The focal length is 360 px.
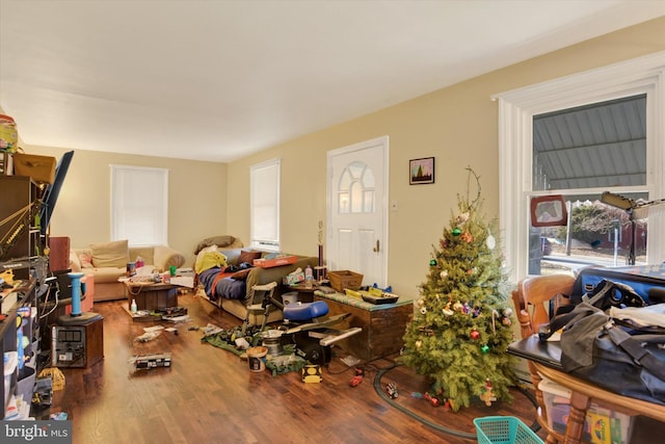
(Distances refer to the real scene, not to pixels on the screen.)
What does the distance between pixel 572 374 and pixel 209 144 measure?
18.7 ft

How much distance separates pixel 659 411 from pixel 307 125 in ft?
13.9

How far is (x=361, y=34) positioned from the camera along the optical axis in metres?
2.39

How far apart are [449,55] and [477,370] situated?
2263 mm

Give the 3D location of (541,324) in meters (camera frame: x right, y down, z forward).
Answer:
(0.99, 0.49, 1.68)

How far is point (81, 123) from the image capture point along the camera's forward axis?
4.58 meters

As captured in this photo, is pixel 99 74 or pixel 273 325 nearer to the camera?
pixel 99 74

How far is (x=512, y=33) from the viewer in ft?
7.75

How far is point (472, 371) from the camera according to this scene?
92.4 inches

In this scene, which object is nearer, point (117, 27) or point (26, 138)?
point (117, 27)

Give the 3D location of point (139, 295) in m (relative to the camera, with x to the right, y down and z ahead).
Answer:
(-2.59, 0.99, 4.77)

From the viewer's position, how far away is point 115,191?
6.56 m

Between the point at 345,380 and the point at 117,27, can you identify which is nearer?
the point at 117,27

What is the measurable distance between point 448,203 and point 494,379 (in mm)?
1519

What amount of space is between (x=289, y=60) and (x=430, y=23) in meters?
1.10

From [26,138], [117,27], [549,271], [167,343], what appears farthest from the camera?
[26,138]

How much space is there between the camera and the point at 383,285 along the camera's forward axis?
154 inches

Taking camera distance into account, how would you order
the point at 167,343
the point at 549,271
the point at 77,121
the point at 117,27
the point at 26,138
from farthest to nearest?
the point at 26,138 → the point at 77,121 → the point at 167,343 → the point at 549,271 → the point at 117,27

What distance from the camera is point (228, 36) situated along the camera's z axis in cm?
241

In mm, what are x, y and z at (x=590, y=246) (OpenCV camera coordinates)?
(1860, 180, 2559)

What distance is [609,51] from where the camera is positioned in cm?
234

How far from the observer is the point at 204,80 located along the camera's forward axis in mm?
3168

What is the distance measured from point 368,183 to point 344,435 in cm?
271
